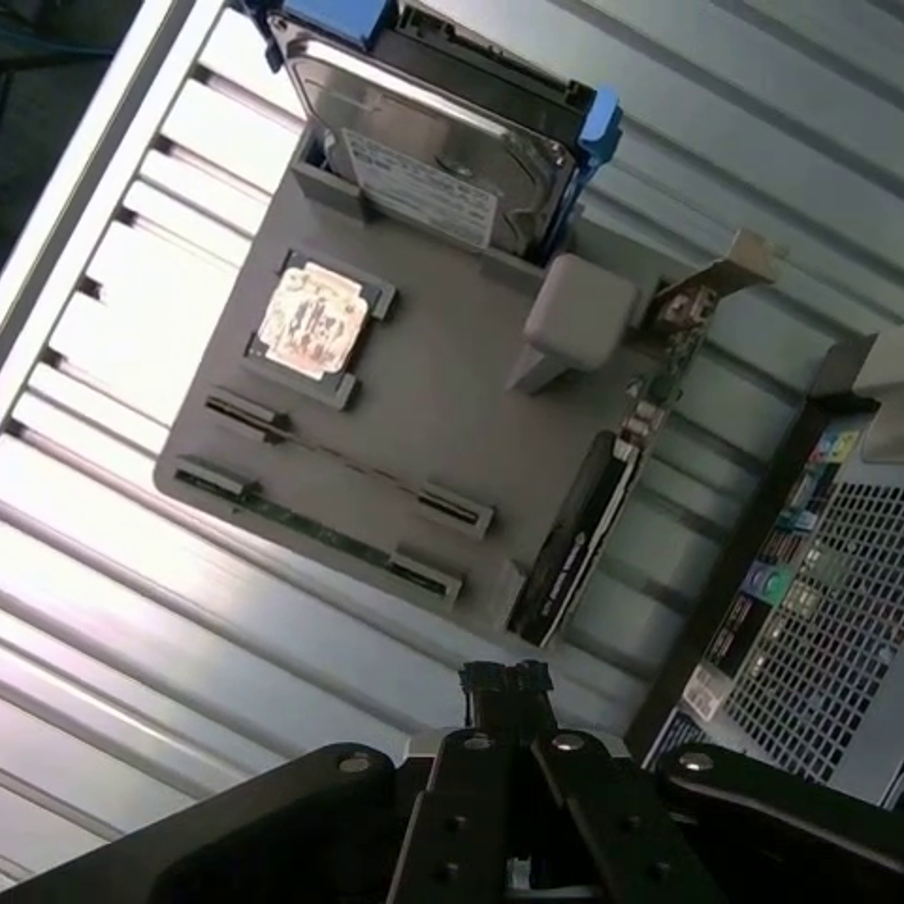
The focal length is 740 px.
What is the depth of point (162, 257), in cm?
36.7
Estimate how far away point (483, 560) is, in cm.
36.0
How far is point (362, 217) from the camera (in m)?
0.35
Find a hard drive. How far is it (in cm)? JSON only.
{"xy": [466, 142], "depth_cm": 23.3}
